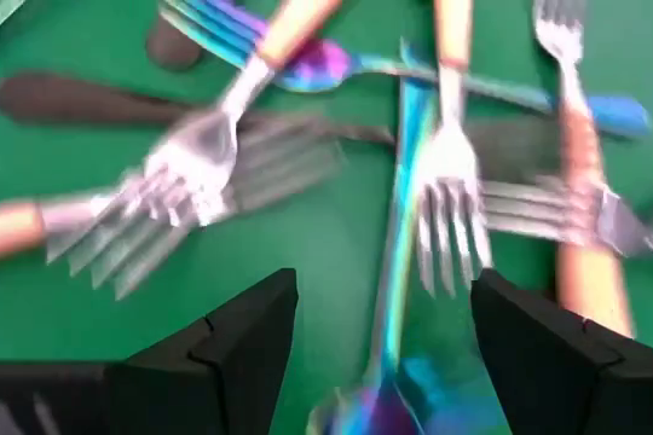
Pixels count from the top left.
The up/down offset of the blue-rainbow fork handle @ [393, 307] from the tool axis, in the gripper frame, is 2.4 cm down.
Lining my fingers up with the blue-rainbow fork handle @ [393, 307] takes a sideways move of 0.7 cm to the right.
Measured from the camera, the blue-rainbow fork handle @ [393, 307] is 14.3 cm away.
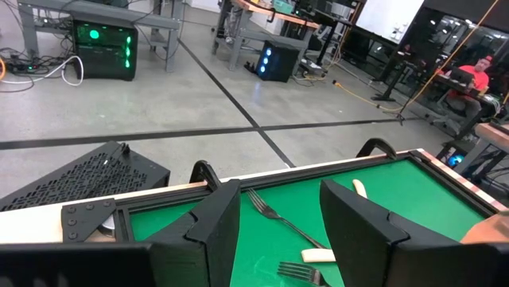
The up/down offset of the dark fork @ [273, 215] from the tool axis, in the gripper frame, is 21.7 cm down.
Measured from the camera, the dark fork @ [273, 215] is 45.9 cm away.
